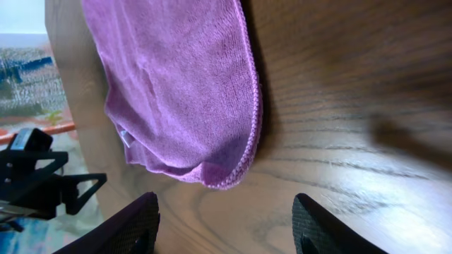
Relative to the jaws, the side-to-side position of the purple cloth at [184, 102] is 3.8 centimeters left.
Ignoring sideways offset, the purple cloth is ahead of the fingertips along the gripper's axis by 13.4 centimeters.
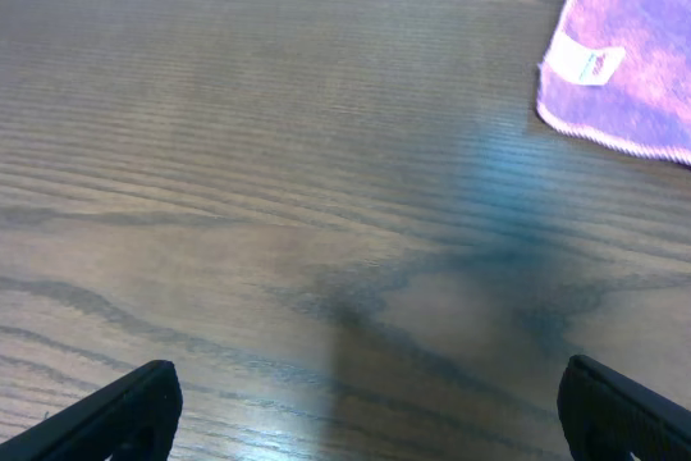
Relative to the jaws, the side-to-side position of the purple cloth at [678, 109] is 17.6 centimeters right.
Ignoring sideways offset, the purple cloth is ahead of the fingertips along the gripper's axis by 16.3 centimeters.
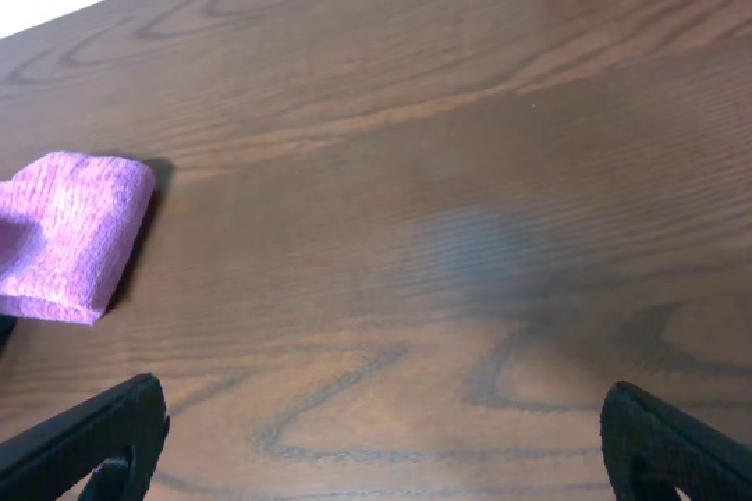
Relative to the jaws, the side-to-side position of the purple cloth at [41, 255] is 27.8 centimeters left.
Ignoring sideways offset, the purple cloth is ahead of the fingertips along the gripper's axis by 25.7 centimeters.
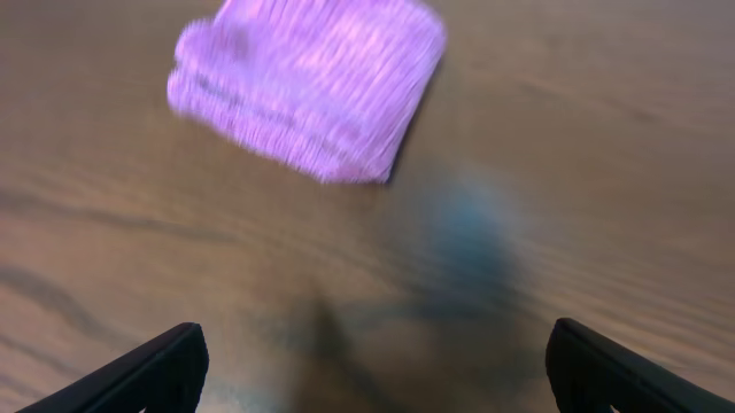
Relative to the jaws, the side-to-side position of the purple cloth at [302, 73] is 4.4 centimeters left.
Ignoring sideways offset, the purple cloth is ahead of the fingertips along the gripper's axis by 18.7 centimeters.
